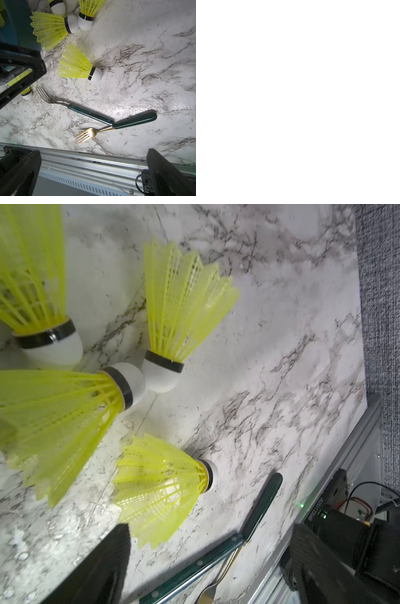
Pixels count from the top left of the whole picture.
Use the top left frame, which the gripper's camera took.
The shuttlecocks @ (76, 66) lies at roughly 195 millimeters from the camera.
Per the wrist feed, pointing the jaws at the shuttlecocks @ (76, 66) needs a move up.
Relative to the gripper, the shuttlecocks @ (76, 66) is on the left.
